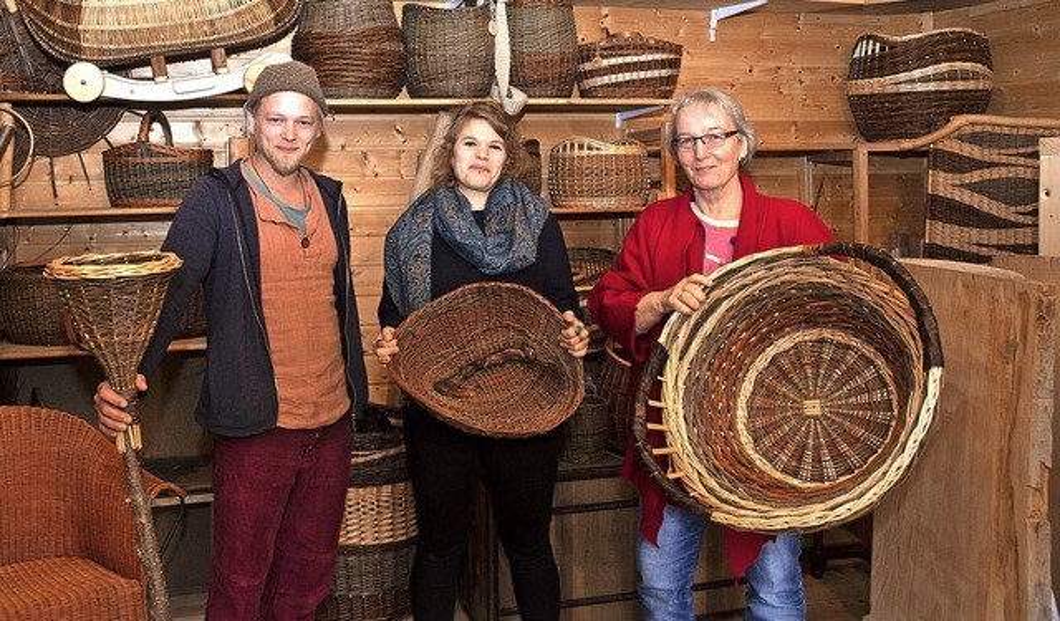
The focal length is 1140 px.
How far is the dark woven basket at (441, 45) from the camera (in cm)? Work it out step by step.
Endpoints: (447, 8), (447, 98)
True size ≈ 26.3 cm
Size in pixels = 98 - 8 = 90 px
Depth = focal length × true size / size in pixels = 1140 × 26.3 / 90 = 333.1 cm
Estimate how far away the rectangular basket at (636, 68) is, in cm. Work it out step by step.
Endpoints: (577, 62), (681, 64)
True size ≈ 31.8 cm
Size in pixels = √((681 - 577)² + (64 - 62)²) = 104 px
Depth = focal length × true size / size in pixels = 1140 × 31.8 / 104 = 348.6 cm
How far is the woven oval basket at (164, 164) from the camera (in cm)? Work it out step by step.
Endpoints: (110, 204), (213, 151)
True size ≈ 32.7 cm
Size in pixels = √((213 - 110)² + (204 - 151)²) = 116 px
Depth = focal length × true size / size in pixels = 1140 × 32.7 / 116 = 321.4 cm
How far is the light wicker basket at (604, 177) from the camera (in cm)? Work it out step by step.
Endpoints: (546, 172), (650, 172)
True size ≈ 31.4 cm
Size in pixels = 650 - 546 = 104 px
Depth = focal length × true size / size in pixels = 1140 × 31.4 / 104 = 344.2 cm
